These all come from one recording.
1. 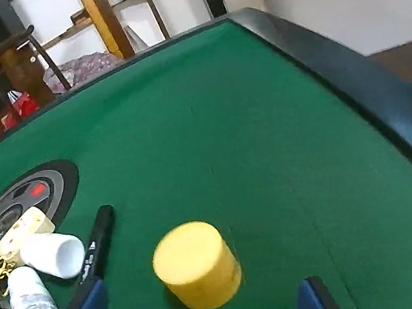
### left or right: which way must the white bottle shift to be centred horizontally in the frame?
right

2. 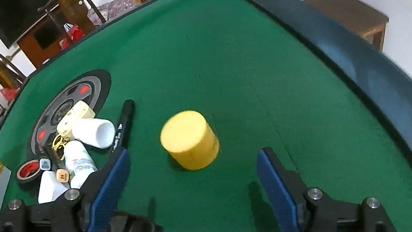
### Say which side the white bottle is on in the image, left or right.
left

